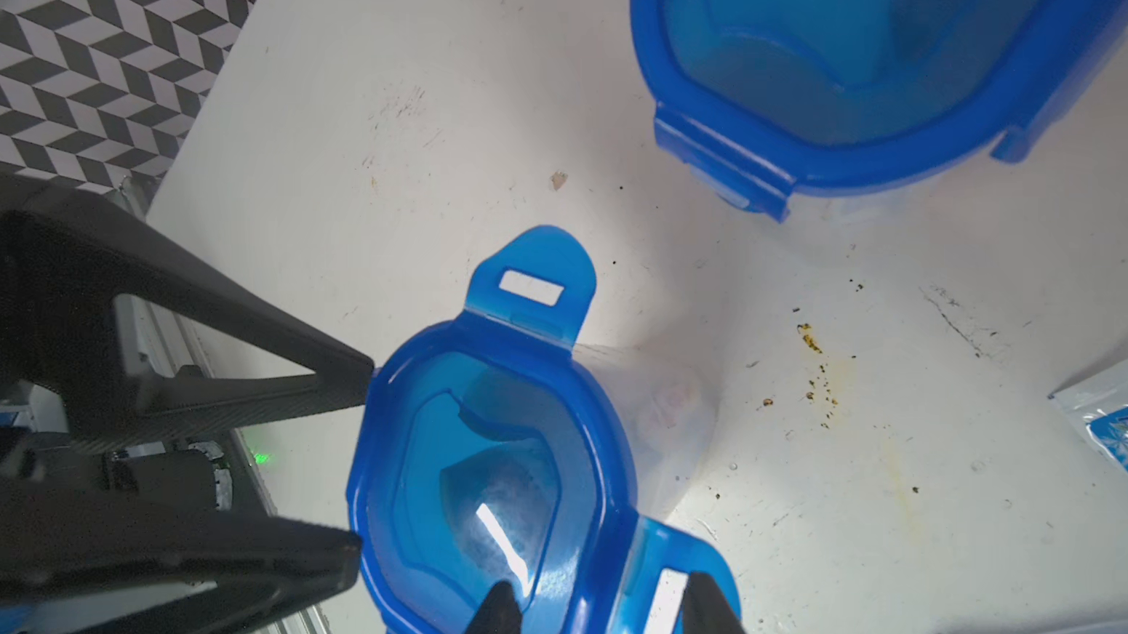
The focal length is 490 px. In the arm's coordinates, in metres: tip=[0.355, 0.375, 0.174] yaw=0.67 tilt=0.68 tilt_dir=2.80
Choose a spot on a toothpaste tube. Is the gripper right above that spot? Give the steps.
Toothpaste tube: at (1123, 409)
Where the gripper would land: (593, 585)
Offset right in the image ~ 0.150 m
Offset up in the image ~ 0.033 m
Image right, in the arm's axes = (cos(yaw), sin(yaw)) = (cos(0.67), sin(0.67)) = (0.784, 0.621)
Image up, in the arm's axes = (-sin(yaw), cos(yaw)) = (-0.621, 0.784)
Move = offset right * image right + offset up * image up = 0.150 * (0.784, 0.621) + 0.033 * (-0.621, 0.784) = (0.097, 0.119) m
Goal = tip + move = (0.355, 0.375) + (0.097, 0.119) = (0.452, 0.494) m
Distance to move = sqrt(0.097**2 + 0.119**2) = 0.154 m
Lined up (within 0.02 m)? 0.154 >= 0.02, so no
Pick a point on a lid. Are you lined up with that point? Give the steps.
Lid: at (865, 22)
Where the gripper would land: (593, 585)
Offset right in the image ~ 0.055 m
Offset up in the image ~ 0.103 m
Image right, in the arm's axes = (cos(yaw), sin(yaw)) = (cos(0.67), sin(0.67)) = (0.784, 0.621)
Image up, in the arm's axes = (-sin(yaw), cos(yaw)) = (-0.621, 0.784)
Move = offset right * image right + offset up * image up = 0.055 * (0.784, 0.621) + 0.103 * (-0.621, 0.784) = (-0.021, 0.115) m
Goal = tip + move = (0.355, 0.375) + (-0.021, 0.115) = (0.334, 0.490) m
Distance to move = sqrt((-0.021)**2 + 0.115**2) = 0.117 m
Lined up (within 0.02 m)? 0.117 >= 0.02, so no
